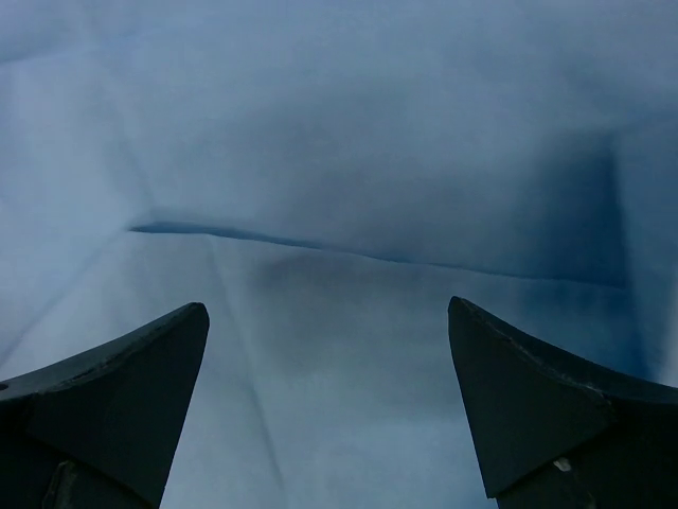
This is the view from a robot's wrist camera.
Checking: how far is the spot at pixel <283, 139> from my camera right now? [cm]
16.5cm
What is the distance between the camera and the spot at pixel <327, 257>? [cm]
17.4cm
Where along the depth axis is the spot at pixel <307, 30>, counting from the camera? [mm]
151mm
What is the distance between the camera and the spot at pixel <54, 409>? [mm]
71mm
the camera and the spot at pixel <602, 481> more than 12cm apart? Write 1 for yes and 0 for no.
0
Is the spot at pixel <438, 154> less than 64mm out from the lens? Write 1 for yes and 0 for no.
0
